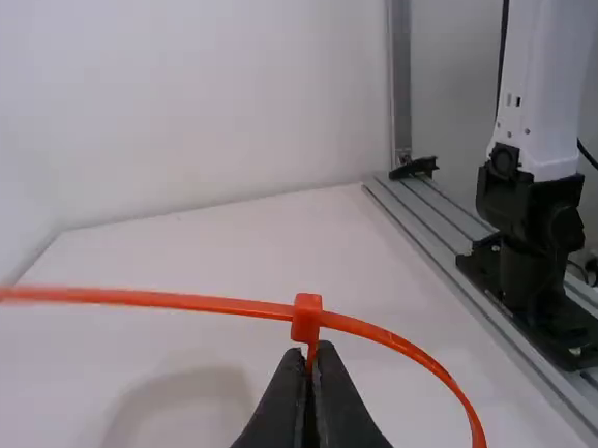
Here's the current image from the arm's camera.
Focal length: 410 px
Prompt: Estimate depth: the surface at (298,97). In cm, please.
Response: 85.4 centimeters

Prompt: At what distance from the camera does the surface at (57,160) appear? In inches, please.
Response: 33.2 inches

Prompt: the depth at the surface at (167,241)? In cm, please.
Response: 77.6 centimeters

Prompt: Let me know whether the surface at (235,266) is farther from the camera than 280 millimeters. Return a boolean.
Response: True

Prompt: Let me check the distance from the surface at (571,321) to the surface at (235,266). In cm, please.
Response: 45.8 centimeters

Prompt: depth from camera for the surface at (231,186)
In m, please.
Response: 0.913 meters

